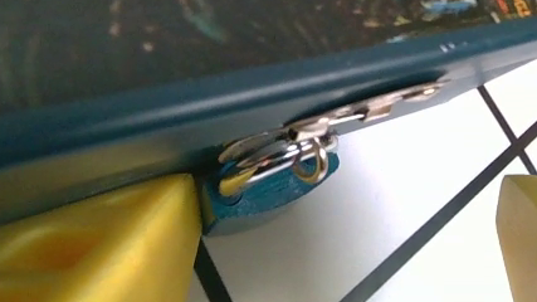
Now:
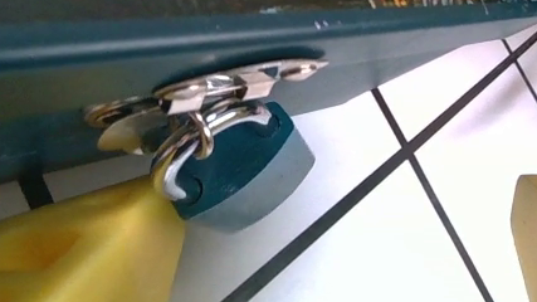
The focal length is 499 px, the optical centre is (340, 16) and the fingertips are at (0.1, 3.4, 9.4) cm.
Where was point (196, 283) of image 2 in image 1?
[315, 284]
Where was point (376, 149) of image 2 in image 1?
[484, 146]
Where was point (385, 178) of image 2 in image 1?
[495, 176]
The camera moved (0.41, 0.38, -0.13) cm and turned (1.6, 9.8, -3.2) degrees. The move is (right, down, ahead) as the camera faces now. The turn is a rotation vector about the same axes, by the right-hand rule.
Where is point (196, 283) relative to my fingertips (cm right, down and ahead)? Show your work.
Match in image 1: (315, 284)
Lens distortion: small
Corrected for the turn = (315, 284) rotated by (-1.6, -9.8, 3.2) degrees = (211, 305)
Disparity in y = 305 - 283 = 22 px
Pixels from centre = 305 - 16 = 289 px
Depth = (focal length * move down - pixels from centre * move ahead) / disparity = (499 * 0.38 - 289 * (-0.13)) / 22 = (189.62 - (-37.57)) / 22 = 227.19 / 22 = 10.3 cm
Right of the camera = (x - centre x) * depth / focal length = (196 - 340) * 10.3 / 499 = -3.0 cm
Down from the camera = (y - centre y) * depth / focal length = (283 - 16) * 10.3 / 499 = 5.5 cm
From the fingertips = (right, down, depth) - fingertips = (-3.0, 5.5, 10.3) - (0.1, 3.4, 9.4) = (-3.1, 2.1, 0.9) cm
If I closed now, would that point be between the fingertips? no
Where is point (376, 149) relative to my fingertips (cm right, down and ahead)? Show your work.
Match in image 1: (484, 146)
Lens distortion: small
Corrected for the turn = (484, 146) rotated by (-1.6, -9.8, 3.2) degrees = (388, 162)
Disparity in y = 162 - 149 = 13 px
Pixels from centre = 162 - 16 = 146 px
Depth = (focal length * move down - pixels from centre * move ahead) / disparity = (499 * 0.38 - 146 * (-0.13)) / 13 = (189.62 - (-18.98)) / 13 = 208.6 / 13 = 16.0 cm
Right of the camera = (x - centre x) * depth / focal length = (376 - 340) * 16.0 / 499 = 1.2 cm
Down from the camera = (y - centre y) * depth / focal length = (149 - 16) * 16.0 / 499 = 4.3 cm
From the fingertips = (right, down, depth) - fingertips = (1.2, 4.3, 16.0) - (0.1, 3.4, 9.4) = (1.1, 0.9, 6.6) cm
If I closed now, would that point be between the fingertips? no
